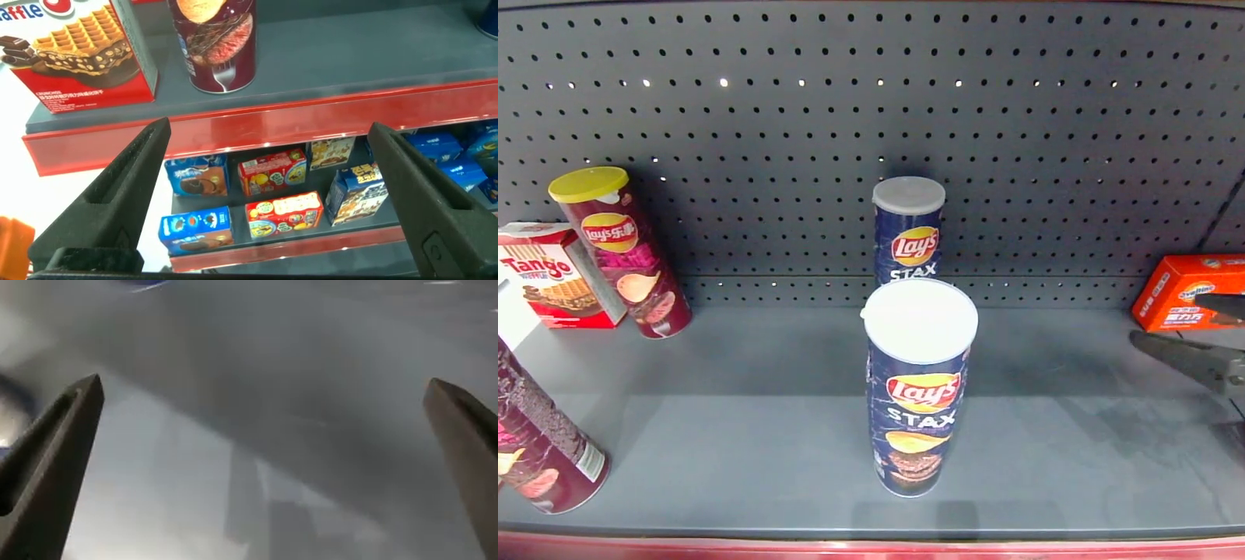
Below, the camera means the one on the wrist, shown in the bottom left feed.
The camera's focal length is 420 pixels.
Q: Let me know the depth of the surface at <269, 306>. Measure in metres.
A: 0.338 m
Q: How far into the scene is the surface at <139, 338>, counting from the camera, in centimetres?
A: 33.1 cm
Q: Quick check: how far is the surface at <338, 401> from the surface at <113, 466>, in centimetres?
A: 16.6 cm
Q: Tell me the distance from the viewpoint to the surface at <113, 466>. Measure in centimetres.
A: 29.0 cm
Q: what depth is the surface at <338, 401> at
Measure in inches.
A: 12.0 in
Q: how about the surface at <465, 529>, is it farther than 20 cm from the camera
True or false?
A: True
